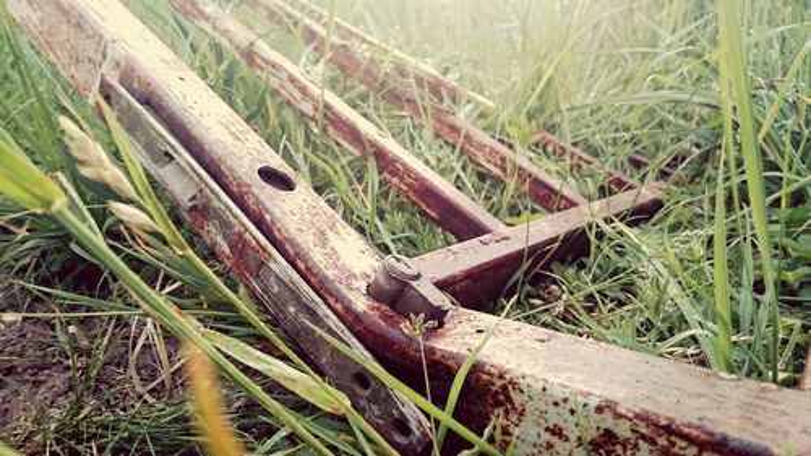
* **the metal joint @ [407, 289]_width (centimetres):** 2.8
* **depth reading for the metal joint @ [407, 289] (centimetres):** 82.4
